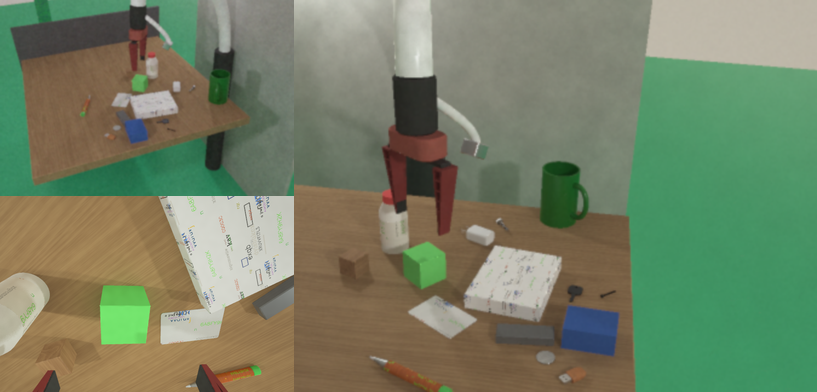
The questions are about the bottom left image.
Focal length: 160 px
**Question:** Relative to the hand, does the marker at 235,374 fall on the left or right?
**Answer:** right

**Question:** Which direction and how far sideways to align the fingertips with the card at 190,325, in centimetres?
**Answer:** right: 8.6 cm

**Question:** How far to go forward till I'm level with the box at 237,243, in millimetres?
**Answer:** 77 mm

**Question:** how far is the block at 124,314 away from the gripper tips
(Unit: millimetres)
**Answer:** 55 mm

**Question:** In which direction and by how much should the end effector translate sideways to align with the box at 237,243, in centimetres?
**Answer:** right: 10.5 cm

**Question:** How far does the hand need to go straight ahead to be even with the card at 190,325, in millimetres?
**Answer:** 103 mm

